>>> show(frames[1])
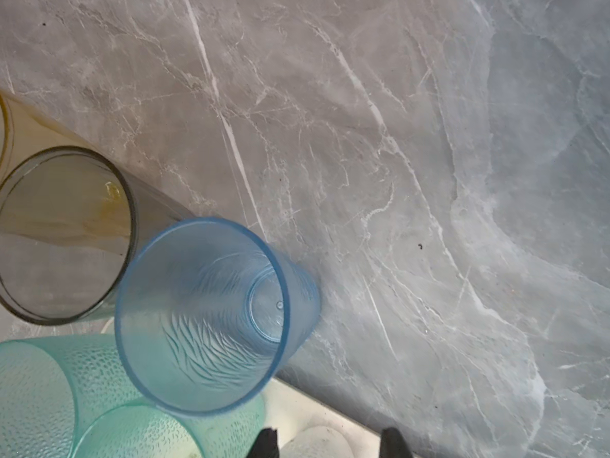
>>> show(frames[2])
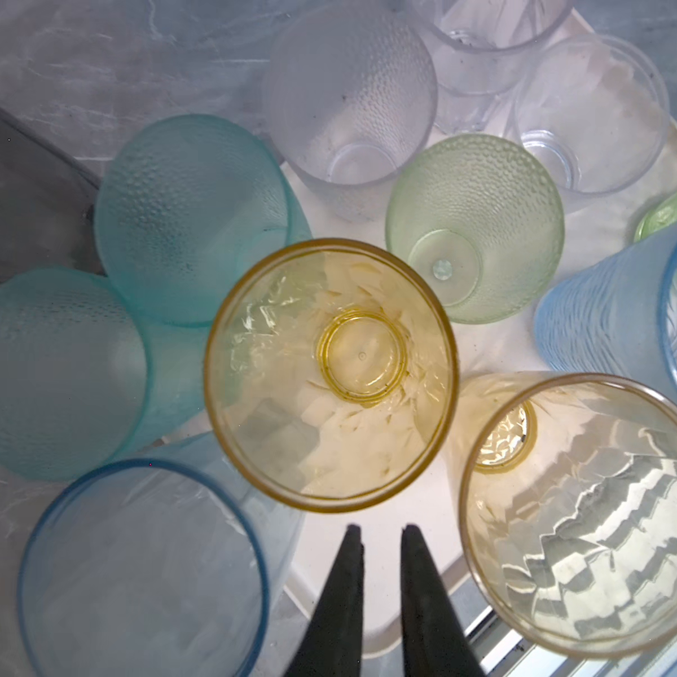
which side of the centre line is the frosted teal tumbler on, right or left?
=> left
